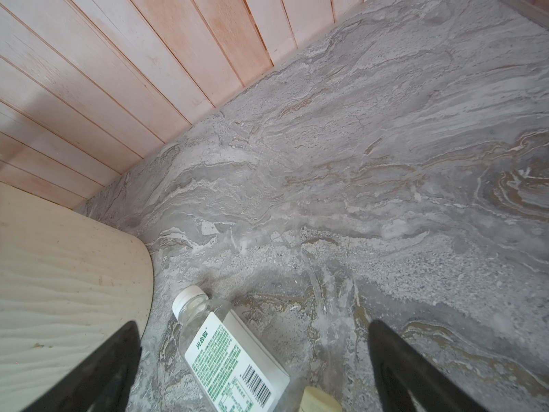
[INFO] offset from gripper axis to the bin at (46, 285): Left: 20.2 cm and down: 8.5 cm.
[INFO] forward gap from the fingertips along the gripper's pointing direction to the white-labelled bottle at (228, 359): 6.9 cm.
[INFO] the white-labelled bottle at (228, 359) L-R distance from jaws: Left: 2.0 cm.
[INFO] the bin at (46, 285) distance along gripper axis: 11.0 cm.
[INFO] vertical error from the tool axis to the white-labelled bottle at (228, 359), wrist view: Down: 13.3 cm.
